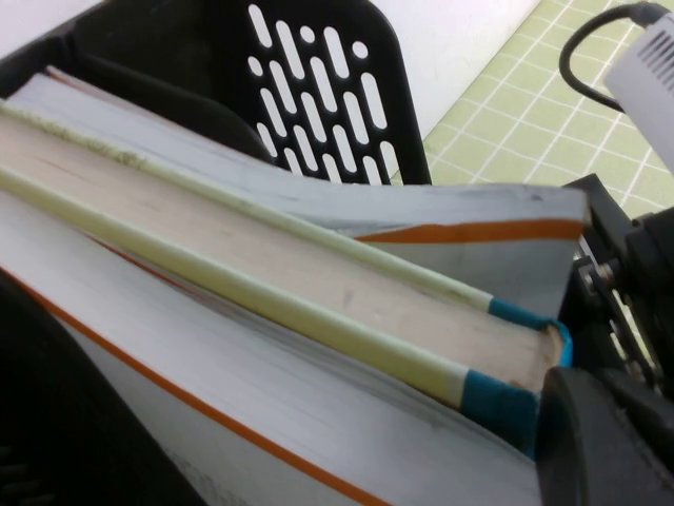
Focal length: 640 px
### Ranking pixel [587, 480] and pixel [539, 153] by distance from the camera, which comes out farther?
Pixel [539, 153] is the farther one.

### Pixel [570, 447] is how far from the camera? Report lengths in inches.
It's roughly 4 inches from the lens.

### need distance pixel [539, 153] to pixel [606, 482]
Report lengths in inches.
About 25 inches apart.

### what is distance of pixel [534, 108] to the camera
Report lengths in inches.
28 inches or so.

